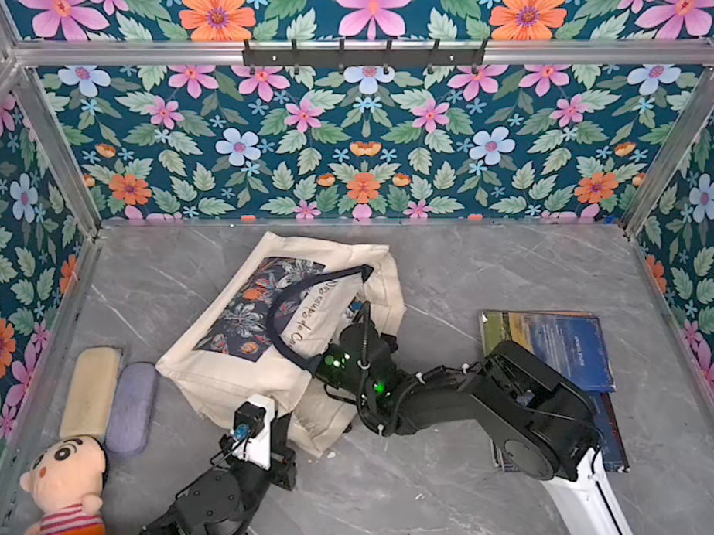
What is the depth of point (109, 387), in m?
0.94
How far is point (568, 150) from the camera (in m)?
1.13
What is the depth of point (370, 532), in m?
0.83
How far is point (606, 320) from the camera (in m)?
1.07
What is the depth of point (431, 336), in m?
1.04
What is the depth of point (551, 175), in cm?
117.4
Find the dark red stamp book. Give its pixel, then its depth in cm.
(507, 461), 59.9 cm
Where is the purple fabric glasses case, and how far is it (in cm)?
(131, 411), 91.6 cm
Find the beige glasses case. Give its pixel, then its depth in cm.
(87, 409), 91.0 cm
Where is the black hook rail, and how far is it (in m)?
(388, 56), 0.924 m
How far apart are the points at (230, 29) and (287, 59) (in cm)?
10.6
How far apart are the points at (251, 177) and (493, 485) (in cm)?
73.7
